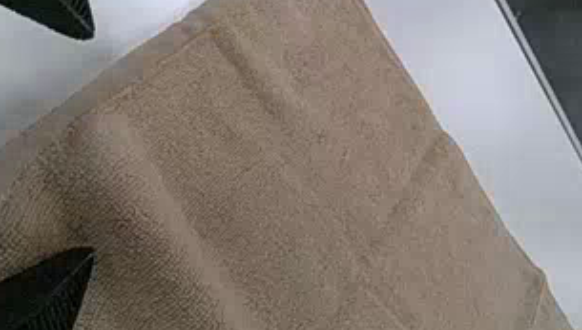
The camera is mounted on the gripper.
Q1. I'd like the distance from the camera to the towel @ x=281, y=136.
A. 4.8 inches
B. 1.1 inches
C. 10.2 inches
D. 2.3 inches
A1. C

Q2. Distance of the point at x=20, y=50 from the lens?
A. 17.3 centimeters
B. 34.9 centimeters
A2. A

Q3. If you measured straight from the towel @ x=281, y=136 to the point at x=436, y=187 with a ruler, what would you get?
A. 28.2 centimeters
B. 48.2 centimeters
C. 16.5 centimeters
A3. C

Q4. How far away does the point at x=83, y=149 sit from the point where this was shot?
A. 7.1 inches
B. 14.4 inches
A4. A

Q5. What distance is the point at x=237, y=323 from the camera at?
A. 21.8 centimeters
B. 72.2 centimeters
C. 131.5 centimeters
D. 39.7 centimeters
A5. A

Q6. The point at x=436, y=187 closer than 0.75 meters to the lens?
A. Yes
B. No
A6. A

